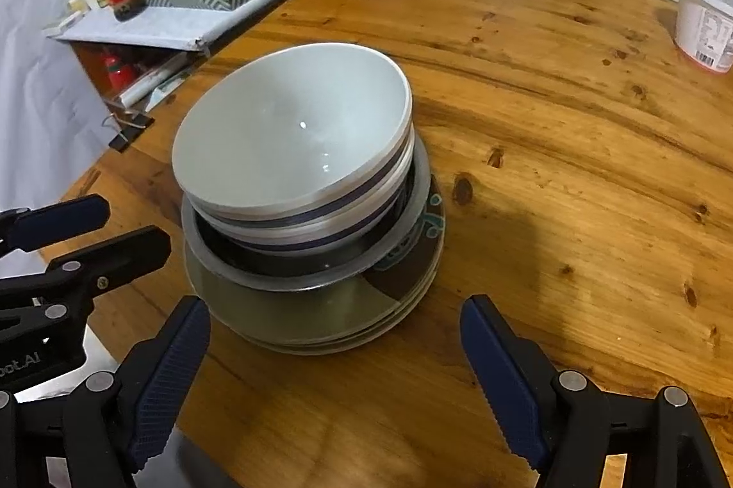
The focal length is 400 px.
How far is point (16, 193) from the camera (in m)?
0.895
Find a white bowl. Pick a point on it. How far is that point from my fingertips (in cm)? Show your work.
Where the fingertips would meet: at (335, 304), depth ≈ 12.9 cm
White bowl: at (295, 128), depth ≈ 20.9 cm
Ahead = object depth - fingertip depth = 20.9 - 12.9 = 8.0 cm
Right of the fingertips ≈ -2.1 cm
Down from the fingertips ≈ -7.3 cm
Total distance = √(ahead² + right² + down²) = √(8.0² + (-2.1)² + (-7.3)²) = 11.0 cm
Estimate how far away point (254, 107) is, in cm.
20.4
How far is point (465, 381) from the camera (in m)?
0.176
